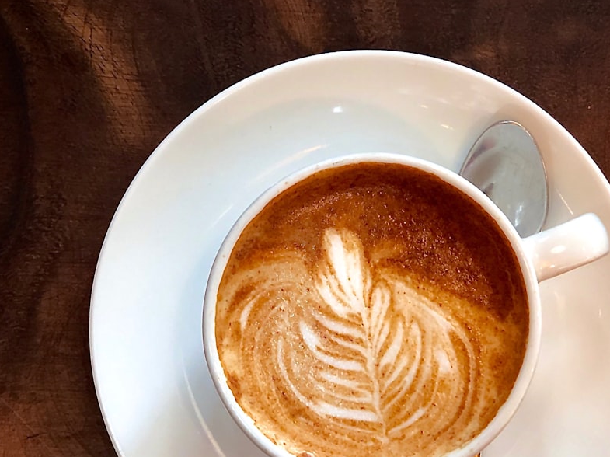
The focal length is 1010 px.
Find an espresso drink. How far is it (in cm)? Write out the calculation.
Location: (372, 318)
Edge pixels: (256, 423), (486, 213)
Size in pixels = sqrt((486 - 256)^2 + (423 - 213)^2) = 311 px
Actual size: about 8.6 cm
Distance from the camera = focal length * actual size / size in pixels = 1010 * 8.6 / 311 = 27.9 cm
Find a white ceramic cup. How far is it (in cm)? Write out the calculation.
Location: (532, 268)
Edge pixels: (218, 392), (607, 237)
Size in pixels = sqrt((607 - 218)^2 + (392 - 237)^2) = 419 px
Actual size: about 11.0 cm
Distance from the camera = focal length * actual size / size in pixels = 1010 * 11.0 / 419 = 26.5 cm
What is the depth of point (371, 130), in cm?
28.5
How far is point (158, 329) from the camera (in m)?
0.28
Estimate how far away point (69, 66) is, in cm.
31.3
